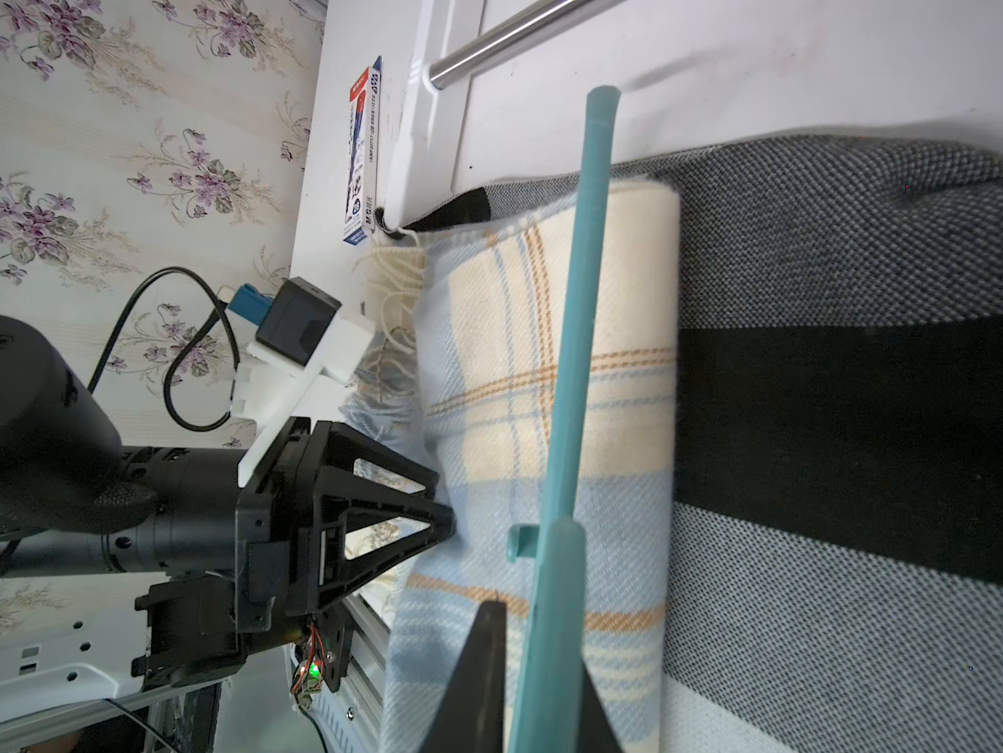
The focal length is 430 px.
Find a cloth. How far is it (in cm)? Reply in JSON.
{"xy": [491, 303], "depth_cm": 21.8}
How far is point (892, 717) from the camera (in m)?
0.14
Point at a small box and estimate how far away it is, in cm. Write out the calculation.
Pixel: (364, 93)
Opposite edges: (358, 243), (365, 69)
Apparent size = √((365 − 358)² + (243 − 69)²) = 174 px
Real size ≈ 18.5 cm
Distance from the camera = focal length × real size / apparent size = 430 × 18.5 / 174 = 45.7 cm
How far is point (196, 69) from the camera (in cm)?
59.3
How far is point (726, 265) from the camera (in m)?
0.18
